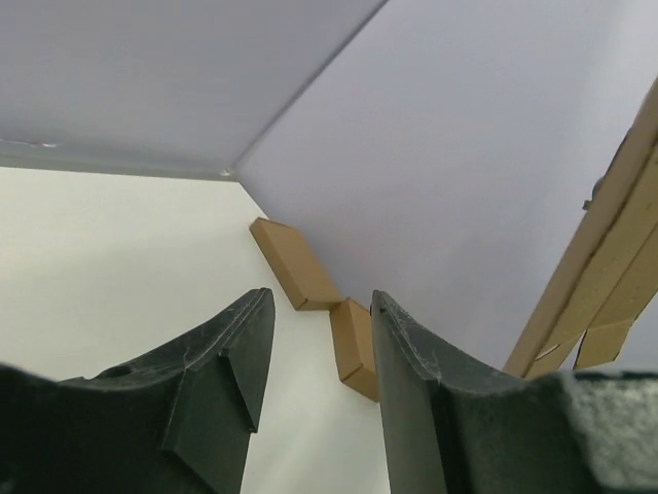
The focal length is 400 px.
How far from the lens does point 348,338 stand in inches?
28.38

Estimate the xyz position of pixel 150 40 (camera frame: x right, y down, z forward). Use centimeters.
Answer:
(-23.7, -27.2, 51.6)

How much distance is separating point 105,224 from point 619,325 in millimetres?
547

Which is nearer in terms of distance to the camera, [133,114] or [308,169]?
[133,114]

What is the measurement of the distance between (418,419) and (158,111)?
68.3cm

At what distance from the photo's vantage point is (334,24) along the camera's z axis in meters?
0.769

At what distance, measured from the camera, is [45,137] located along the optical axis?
520 millimetres

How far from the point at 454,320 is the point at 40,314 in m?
0.713

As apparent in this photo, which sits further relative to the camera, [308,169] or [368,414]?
[308,169]

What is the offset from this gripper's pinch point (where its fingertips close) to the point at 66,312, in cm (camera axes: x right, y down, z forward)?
(-25.6, 4.4, 23.9)

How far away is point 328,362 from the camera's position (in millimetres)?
679

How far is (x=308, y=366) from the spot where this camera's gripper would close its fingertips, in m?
0.507

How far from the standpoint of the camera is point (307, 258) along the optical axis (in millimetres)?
828

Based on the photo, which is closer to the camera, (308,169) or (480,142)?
(480,142)

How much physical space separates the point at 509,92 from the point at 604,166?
216mm

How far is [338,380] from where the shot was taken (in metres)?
0.666

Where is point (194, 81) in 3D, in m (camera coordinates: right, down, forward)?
(-0.220, -0.269, 0.636)

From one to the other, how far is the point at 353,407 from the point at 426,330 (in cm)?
59.0

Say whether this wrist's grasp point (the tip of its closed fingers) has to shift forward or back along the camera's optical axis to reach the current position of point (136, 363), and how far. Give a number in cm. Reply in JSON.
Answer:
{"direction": "back", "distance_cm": 7.1}

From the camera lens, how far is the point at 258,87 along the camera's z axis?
77.1 centimetres

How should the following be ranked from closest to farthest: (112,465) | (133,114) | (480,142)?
1. (112,465)
2. (133,114)
3. (480,142)

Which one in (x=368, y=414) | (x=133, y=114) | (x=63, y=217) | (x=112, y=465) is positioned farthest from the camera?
(x=368, y=414)

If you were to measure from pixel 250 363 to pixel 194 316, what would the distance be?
44.1 cm

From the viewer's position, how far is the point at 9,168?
0.458 metres

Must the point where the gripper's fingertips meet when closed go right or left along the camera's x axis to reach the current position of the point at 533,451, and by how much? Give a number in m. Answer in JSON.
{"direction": "right", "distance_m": 0.022}

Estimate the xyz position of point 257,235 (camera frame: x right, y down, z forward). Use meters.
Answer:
(-0.147, -0.031, 0.783)

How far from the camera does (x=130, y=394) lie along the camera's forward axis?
4.7cm
